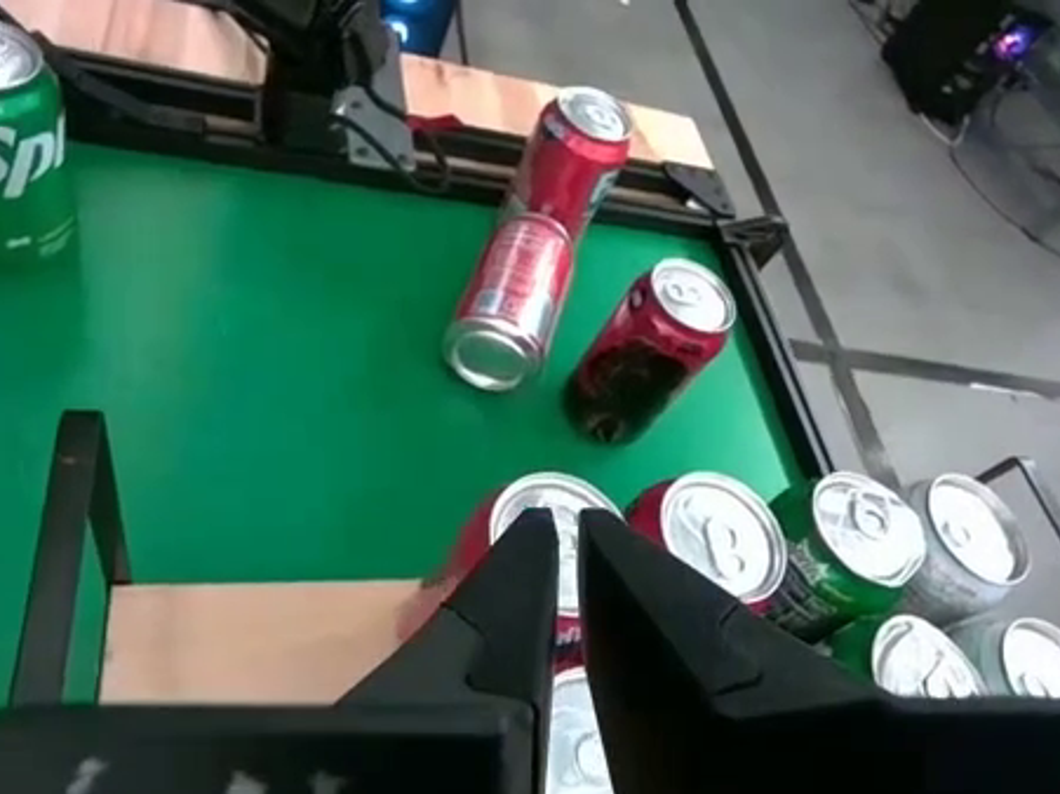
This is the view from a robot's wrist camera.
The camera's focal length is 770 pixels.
Operator: In 'from the camera, the green-rimmed can @ (849, 525) is on the ___ of the red can @ (661, 339)', which option is correct, left or right?
Robot: Right
Operator: Were the wrist camera rolled upside down about its lens axis, would the green-rimmed can @ (849, 525) show up to the left or right of the green can @ (3, 189)?
Robot: Left
Operator: Rotate the picture 90 degrees clockwise: which edge, top or bottom, is the silver-topped can @ (974, 567) now closer to?
Robot: Bottom
Operator: With the gripper at the image centre, which of its sides is more likely to bump the silver-topped can @ (974, 567), right or left?
Robot: Right
